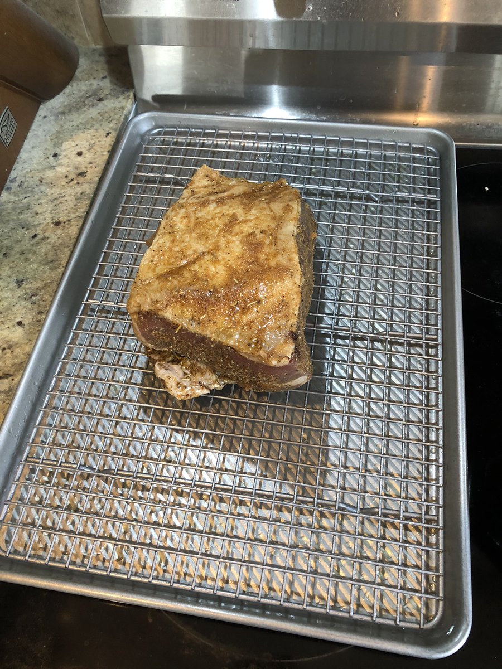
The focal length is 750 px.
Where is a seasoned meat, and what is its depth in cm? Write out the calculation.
Position in the image: (230, 281)
Opposite edges: (223, 177), (241, 386)
Span in the image = sqrt((241 - 223)**2 + (386 - 177)**2) = 210 px
True span ~ 19.0 cm
Depth = focal length * true span / span in the image = 750 * 19.0 / 210 = 67.9 cm
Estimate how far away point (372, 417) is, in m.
0.69
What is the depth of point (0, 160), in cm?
74.8
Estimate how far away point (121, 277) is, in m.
0.80
